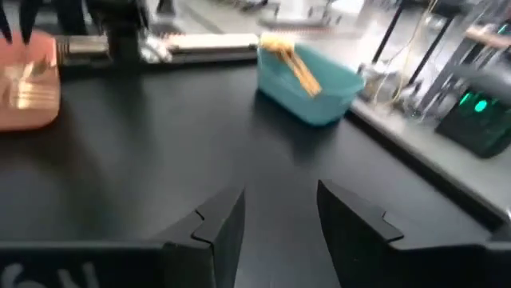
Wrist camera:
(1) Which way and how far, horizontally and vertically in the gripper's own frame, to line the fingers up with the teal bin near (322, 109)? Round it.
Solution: 10 cm to the right, 5 cm down
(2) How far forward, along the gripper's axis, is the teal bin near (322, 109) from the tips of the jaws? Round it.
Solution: 36 cm
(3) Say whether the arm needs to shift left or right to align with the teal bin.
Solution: right
